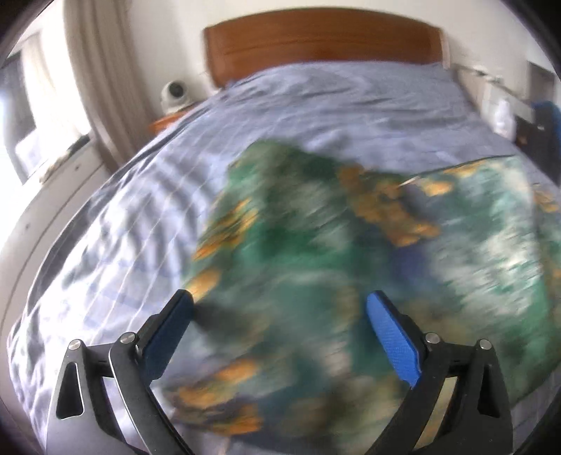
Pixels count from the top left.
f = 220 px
Q: What depth does the camera see the spot at pixel (139, 323) at?
A: ~184 mm.
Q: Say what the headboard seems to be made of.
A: The headboard seems to be made of brown wood.
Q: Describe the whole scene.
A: A bedroom is seen from a gripper camera, with dark gripper fingers at the bottom of the view. A crumpled green patterned cloth with yellowish-orange patches lies on a bed with greyish bedding. Behind it are a brown headboard and a pale wall, with a curtain on the left.
Q: I want to know how far the bed at (351, 102) is from the camera.
A: ~677 mm.
Q: How far is the spot at (165, 121) from me, looking through this camera?
A: ~1324 mm.
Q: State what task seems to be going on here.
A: The gripper seems to be about to handle the green patterned cloth on the bed, perhaps to pick it up or fold it.
